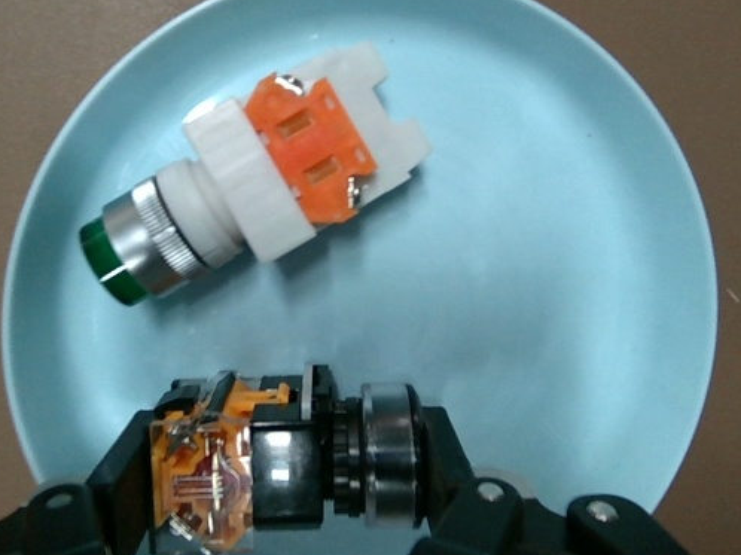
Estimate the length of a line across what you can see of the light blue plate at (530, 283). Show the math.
Actual size ≈ 17.6 cm
Edge pixels: (24, 209), (710, 249)
Apparent size = √((710 - 24)² + (249 - 209)²) = 687 px
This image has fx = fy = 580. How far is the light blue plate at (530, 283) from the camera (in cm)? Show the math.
Distance = focal length × actual size / apparent size = 580 × 17.6 / 687 = 14.9 cm
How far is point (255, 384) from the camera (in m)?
0.148
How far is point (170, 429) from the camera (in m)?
0.128
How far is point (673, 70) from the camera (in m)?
0.167
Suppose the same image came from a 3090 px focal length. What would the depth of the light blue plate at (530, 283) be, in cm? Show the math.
Distance = focal length × actual size / apparent size = 3090 × 17.6 / 687 = 79.2 cm
